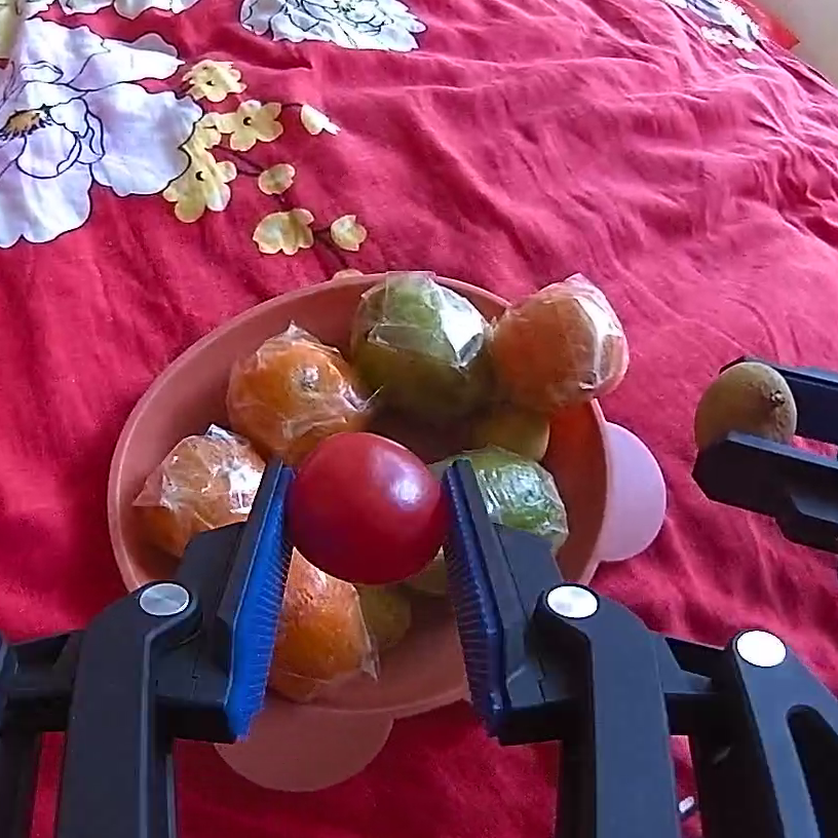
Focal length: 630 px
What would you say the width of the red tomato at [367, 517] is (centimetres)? 3.0
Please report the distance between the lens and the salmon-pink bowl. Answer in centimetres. 13.3
